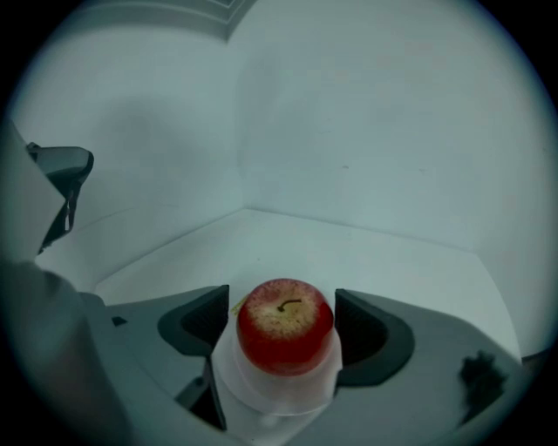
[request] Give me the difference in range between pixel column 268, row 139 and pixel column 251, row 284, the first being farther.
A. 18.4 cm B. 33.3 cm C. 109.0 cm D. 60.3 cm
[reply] A
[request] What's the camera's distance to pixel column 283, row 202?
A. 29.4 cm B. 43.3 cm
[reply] B
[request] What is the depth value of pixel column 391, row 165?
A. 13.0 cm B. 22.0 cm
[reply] B
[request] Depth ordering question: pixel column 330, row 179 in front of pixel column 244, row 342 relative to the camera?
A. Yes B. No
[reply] B
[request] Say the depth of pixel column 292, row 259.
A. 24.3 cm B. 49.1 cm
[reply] A
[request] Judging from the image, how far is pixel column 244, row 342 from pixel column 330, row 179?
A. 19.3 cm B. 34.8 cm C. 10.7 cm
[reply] B
